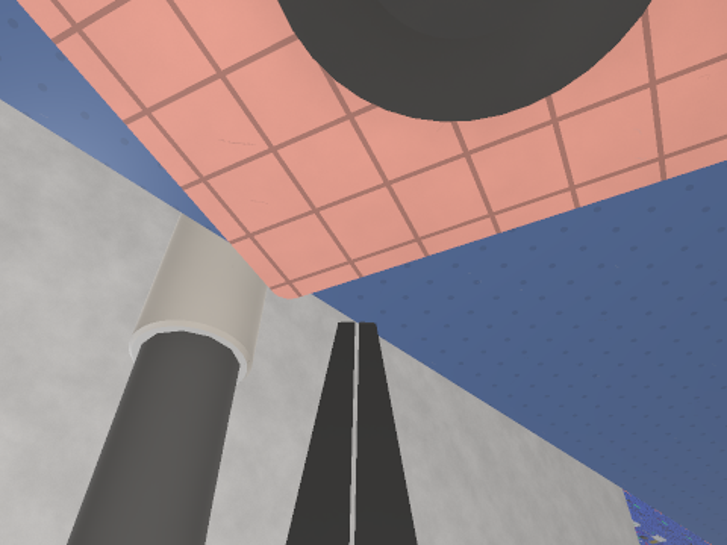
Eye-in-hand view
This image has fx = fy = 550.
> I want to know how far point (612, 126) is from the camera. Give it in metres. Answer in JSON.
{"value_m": 0.283}
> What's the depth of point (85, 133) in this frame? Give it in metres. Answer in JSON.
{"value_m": 0.292}
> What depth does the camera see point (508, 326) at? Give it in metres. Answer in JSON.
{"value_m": 0.400}
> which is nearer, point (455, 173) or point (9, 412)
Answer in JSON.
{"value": "point (455, 173)"}
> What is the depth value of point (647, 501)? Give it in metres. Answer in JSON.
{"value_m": 0.617}
